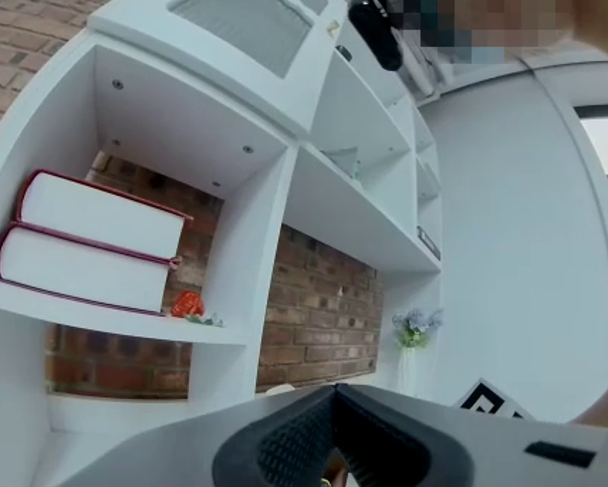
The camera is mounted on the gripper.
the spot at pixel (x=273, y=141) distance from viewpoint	10.7 inches
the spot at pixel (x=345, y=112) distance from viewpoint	22.0 inches
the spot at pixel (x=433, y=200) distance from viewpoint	31.1 inches
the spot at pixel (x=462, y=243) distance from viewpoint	33.7 inches
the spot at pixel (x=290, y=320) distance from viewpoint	23.6 inches
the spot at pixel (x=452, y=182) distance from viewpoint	41.5 inches
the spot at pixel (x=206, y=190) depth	16.4 inches
